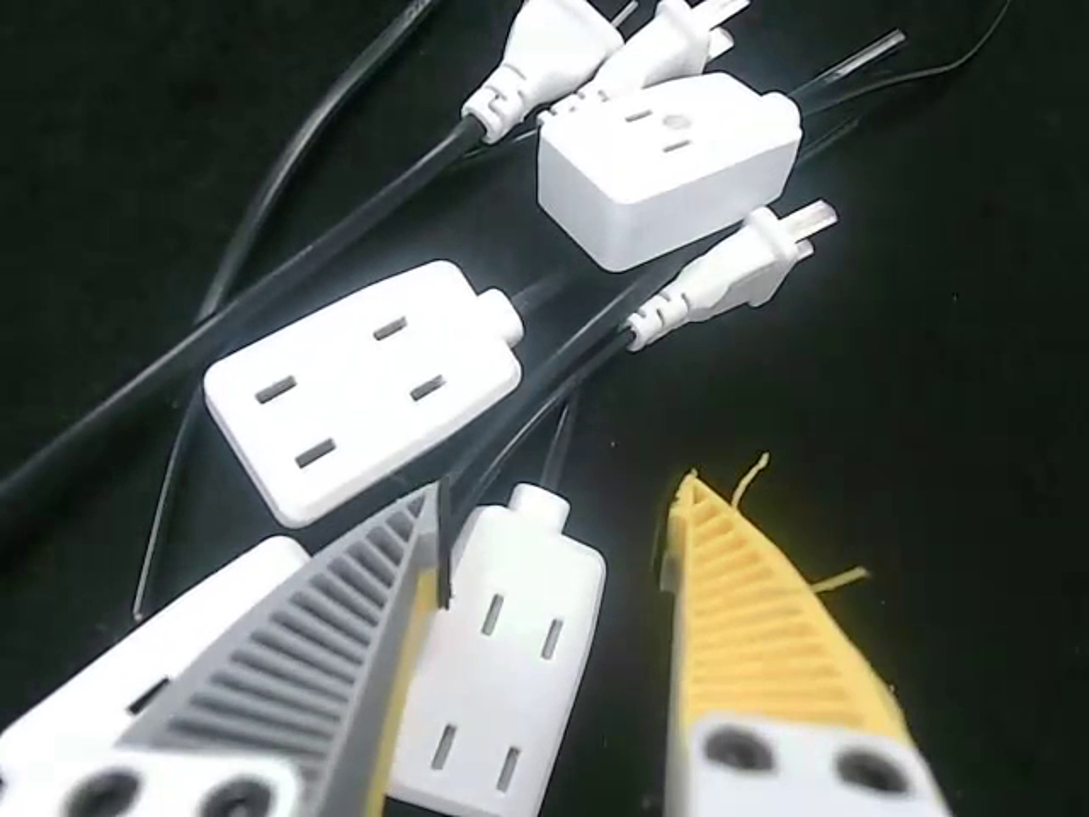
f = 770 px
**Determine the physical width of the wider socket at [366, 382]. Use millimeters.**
30

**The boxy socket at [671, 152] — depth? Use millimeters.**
148

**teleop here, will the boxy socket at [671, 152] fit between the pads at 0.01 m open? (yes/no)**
No

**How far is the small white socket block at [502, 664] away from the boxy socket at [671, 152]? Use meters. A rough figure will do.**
0.10

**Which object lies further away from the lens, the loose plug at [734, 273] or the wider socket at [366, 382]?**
loose plug

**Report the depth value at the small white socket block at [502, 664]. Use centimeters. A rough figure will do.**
13

